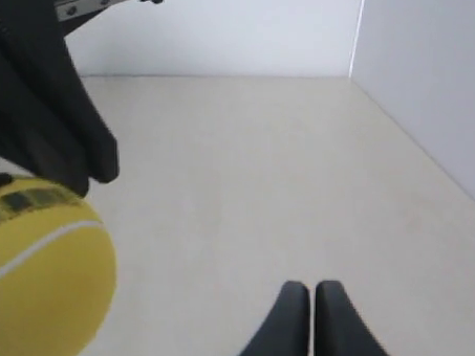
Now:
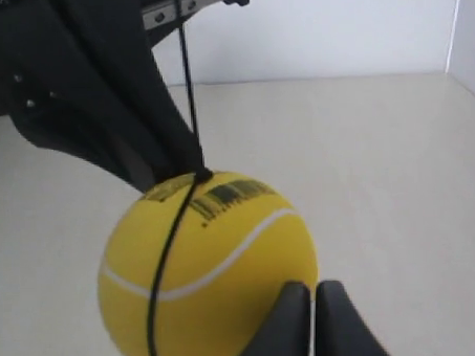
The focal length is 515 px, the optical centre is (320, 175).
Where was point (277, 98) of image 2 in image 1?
[182, 94]
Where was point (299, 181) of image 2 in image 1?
[204, 180]
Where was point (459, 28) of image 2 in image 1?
[362, 37]
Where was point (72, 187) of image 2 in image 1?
out of view
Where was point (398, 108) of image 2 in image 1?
[304, 110]
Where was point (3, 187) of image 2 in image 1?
out of view
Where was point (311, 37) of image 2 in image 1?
[219, 34]
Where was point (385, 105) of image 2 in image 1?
[291, 106]
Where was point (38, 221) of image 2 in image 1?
out of view
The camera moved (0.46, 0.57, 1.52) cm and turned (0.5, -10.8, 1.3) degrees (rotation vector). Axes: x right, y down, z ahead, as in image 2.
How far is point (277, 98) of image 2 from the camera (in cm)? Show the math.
In image 1: (182, 94)
Lens distortion: small
With the camera's turn undone = (182, 94) rotated by (-0.5, 10.8, -1.3) degrees = (281, 103)
Shift in y = 103 - 98 = 5 px, too small to triangulate
Depth by eye: about 74.3 cm
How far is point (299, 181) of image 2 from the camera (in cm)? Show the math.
In image 1: (204, 180)
Lens distortion: small
With the camera's turn undone = (204, 180) rotated by (-0.5, 10.8, -1.3) degrees = (303, 186)
Shift in y = 186 - 181 = 5 px, too small to triangulate
Depth by eye: about 53.8 cm
